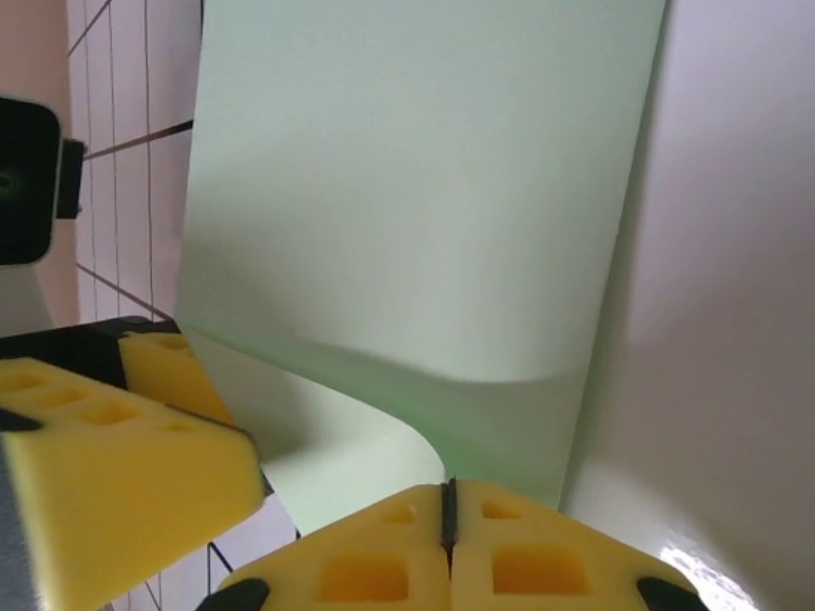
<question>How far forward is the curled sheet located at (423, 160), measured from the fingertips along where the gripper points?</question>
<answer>4.6 cm</answer>
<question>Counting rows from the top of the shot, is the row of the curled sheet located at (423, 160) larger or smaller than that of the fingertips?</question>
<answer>Smaller</answer>
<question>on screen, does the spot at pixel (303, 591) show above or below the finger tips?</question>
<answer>Below</answer>
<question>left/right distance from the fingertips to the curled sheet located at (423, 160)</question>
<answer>Left: 0.5 cm</answer>
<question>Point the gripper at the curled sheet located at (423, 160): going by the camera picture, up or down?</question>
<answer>Up</answer>
